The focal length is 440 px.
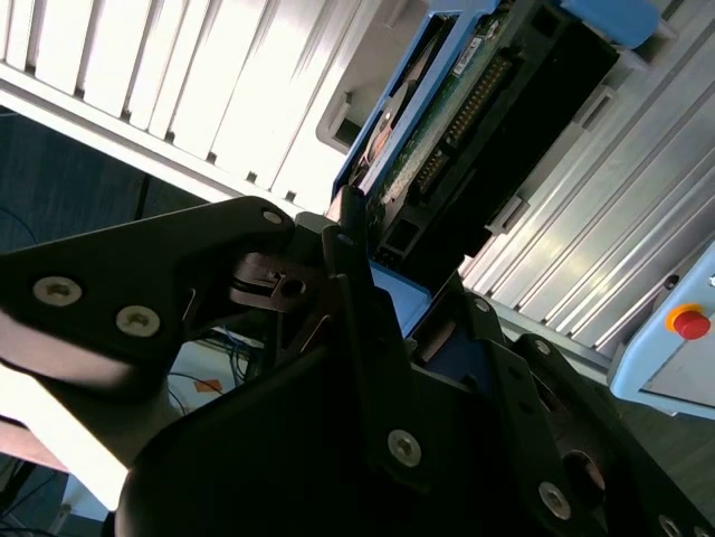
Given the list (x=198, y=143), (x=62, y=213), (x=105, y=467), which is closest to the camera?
(x=105, y=467)

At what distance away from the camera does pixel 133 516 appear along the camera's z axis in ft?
0.169

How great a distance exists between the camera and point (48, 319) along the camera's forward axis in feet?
0.206

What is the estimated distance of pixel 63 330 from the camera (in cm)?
6.2

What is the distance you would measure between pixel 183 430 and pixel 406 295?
0.087 meters

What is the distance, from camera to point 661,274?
18.65 inches

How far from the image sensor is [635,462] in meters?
0.093

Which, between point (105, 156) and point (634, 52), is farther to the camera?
point (105, 156)

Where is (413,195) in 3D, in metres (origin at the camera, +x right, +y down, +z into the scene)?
(0.017, -0.022, 0.135)

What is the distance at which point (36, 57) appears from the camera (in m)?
0.362

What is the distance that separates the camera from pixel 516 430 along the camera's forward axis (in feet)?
0.266

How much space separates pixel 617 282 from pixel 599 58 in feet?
1.411

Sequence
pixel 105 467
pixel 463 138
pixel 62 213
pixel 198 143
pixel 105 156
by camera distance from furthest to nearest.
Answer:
pixel 62 213 → pixel 105 156 → pixel 198 143 → pixel 463 138 → pixel 105 467

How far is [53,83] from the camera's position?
371 mm

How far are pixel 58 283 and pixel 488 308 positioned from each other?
0.348 feet

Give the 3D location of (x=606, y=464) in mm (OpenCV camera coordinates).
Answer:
(55, 44, 97)

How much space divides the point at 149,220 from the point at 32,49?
15.29 inches

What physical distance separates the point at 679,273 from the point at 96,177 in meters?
1.383

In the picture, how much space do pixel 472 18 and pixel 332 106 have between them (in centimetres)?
25.4

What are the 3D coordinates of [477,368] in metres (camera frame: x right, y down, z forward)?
(0.028, 0.024, 0.102)

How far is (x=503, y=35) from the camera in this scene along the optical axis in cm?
11.7

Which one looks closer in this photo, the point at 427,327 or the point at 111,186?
the point at 427,327
